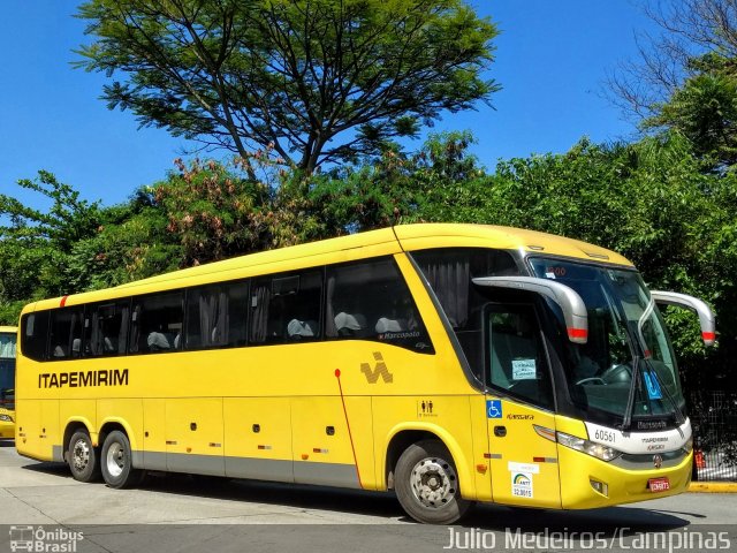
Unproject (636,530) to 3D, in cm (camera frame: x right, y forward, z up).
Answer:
(291, 891, -276)

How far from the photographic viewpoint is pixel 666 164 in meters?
15.1

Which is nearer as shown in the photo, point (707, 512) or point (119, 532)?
point (119, 532)

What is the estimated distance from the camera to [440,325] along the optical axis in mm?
9125

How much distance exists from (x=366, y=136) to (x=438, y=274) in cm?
2169

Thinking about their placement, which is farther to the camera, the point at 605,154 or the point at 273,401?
the point at 605,154

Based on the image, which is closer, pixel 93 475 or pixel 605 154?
pixel 93 475

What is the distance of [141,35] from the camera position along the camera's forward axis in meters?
28.1

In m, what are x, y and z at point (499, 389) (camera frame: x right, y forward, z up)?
(1.37, 8.58, -1.19)

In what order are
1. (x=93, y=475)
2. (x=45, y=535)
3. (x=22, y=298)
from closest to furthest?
(x=45, y=535) < (x=93, y=475) < (x=22, y=298)

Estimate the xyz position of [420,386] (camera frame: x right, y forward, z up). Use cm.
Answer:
(59, 927, -124)

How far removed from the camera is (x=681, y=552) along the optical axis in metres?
7.51

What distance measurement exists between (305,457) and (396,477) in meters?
1.62

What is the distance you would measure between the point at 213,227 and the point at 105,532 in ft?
49.7

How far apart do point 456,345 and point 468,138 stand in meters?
18.4

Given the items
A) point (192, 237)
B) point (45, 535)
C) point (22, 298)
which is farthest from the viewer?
point (22, 298)

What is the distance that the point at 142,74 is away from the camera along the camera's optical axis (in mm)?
29156

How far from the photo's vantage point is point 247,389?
11.4 metres

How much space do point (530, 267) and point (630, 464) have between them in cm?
219

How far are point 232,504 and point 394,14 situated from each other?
59.5 ft

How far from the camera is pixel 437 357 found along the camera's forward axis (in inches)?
360

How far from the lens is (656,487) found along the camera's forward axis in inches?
326

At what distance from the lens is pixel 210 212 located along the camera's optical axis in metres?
23.2
